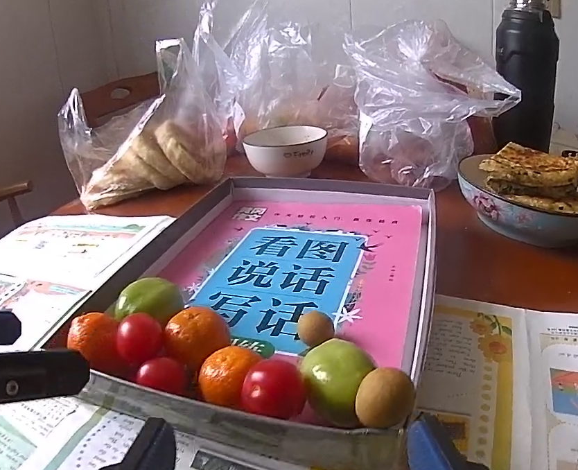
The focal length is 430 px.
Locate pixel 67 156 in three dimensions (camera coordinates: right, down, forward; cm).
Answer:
(-31.0, -12.3, 54.0)

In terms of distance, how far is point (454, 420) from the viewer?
21.0 centimetres

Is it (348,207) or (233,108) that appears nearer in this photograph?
(348,207)

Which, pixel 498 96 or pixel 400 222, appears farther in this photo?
pixel 498 96

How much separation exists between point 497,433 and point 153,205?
48.1 cm

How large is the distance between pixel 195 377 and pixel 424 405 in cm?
13.4

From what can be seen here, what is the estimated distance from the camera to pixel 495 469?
176 mm

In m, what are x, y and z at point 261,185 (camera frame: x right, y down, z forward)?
(-0.030, -0.056, 0.476)

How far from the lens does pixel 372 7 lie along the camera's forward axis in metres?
1.074

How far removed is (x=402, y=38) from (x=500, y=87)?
145 mm

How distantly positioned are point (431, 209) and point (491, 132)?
1.075 feet

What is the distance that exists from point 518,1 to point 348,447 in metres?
0.656

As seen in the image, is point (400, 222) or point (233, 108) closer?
point (400, 222)

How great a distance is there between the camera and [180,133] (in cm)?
55.4

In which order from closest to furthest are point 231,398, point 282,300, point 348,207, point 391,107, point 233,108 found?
point 231,398
point 282,300
point 348,207
point 391,107
point 233,108

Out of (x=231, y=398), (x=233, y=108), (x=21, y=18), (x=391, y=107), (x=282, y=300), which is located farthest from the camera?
(x=21, y=18)

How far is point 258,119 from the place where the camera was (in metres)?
0.634

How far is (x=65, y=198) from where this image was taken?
1.247 metres

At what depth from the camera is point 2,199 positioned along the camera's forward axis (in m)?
0.944

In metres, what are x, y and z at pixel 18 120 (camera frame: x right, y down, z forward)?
(-0.801, -0.381, 1.063)

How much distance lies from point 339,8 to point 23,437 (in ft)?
4.042

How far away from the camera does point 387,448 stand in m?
0.165

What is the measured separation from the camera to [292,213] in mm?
450
